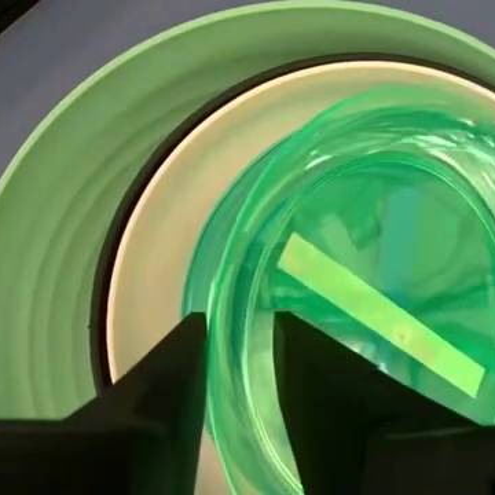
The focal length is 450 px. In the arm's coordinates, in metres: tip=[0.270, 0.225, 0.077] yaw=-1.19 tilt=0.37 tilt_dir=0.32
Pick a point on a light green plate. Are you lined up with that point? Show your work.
Light green plate: at (19, 330)
Spot straight below the gripper: (221, 306)
Gap right in the picture ≈ -0.076 m
Gap up in the picture ≈ -0.010 m
Picture right, in the arm's axes = (cos(yaw), sin(yaw)) = (cos(-1.19), sin(-1.19)) = (0.372, -0.928)
Picture up, in the arm's axes = (-sin(yaw), cos(yaw)) = (0.928, 0.372)
Move = gap right · picture right + gap up · picture up = -0.076 · (0.372, -0.928) + (-0.010) · (0.928, 0.372) = (-0.038, 0.067) m
New position = tip + move = (0.270, 0.225) + (-0.038, 0.067) = (0.232, 0.292) m
Distance to move = √((-0.038)² + 0.067²) = 0.077 m
Lined up (within 0.02 m)? 0.077 ≥ 0.02, so no
